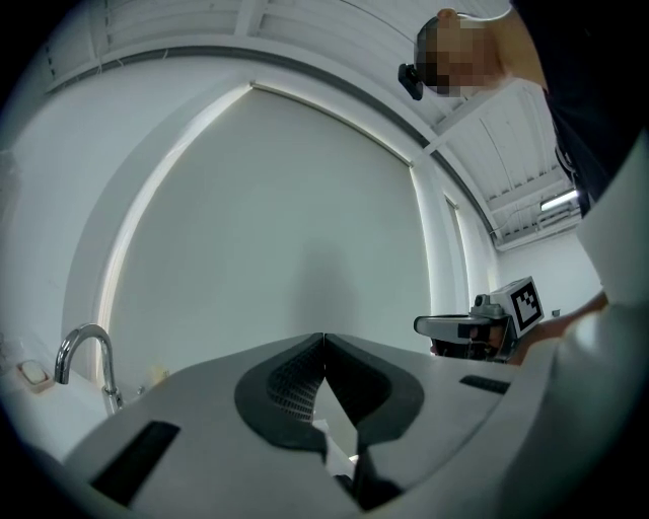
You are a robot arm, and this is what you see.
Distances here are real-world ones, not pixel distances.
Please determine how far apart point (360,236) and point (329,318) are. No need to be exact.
Looks like 42cm.

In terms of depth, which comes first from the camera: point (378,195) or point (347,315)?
Point (347,315).

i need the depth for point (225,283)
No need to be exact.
It's 44cm away.

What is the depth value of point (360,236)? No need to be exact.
Roughly 74cm.

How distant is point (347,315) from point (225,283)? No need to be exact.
roughly 47cm

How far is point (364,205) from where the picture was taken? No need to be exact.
Depth: 82cm.

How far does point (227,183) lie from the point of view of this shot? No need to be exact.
It's about 52cm away.

